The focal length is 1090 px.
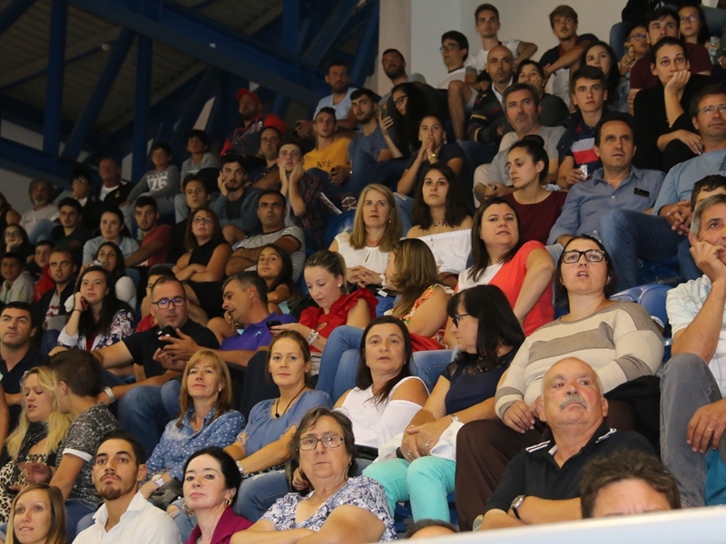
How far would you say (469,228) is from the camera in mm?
4914

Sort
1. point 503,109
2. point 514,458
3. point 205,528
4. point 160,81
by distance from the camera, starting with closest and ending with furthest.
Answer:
point 514,458 < point 205,528 < point 503,109 < point 160,81

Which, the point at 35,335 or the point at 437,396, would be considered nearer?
the point at 437,396

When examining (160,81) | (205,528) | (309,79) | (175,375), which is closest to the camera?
(205,528)

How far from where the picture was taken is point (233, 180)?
6.88 metres

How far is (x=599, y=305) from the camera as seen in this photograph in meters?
3.29

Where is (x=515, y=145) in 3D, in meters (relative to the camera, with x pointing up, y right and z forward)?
(0.57, 0.68, 4.85)

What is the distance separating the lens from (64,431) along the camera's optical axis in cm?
444

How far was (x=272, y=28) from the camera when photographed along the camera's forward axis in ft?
38.1

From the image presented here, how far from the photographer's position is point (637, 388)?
2.86 m

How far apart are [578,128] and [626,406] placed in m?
2.92

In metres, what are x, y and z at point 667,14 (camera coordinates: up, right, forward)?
(1.37, 1.62, 5.76)

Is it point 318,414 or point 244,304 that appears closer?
point 318,414

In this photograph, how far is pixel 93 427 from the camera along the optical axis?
4.27 m

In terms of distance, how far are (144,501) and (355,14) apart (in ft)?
24.0

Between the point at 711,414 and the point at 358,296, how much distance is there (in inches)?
86.8

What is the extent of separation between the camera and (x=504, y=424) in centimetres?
305

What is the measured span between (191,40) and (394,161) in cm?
214

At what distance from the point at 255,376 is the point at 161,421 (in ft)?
2.10

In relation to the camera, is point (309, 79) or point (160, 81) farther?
point (160, 81)

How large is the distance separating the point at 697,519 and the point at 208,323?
4.71m

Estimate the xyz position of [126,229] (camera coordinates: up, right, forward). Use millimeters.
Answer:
(291, -1630, 7506)

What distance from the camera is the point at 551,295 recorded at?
398 centimetres
